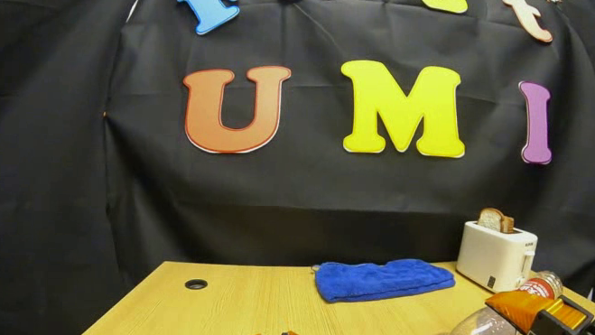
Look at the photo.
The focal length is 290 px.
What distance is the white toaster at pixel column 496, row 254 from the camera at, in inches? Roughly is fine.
20 in
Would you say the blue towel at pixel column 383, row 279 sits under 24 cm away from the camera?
no
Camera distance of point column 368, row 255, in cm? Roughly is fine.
71 cm
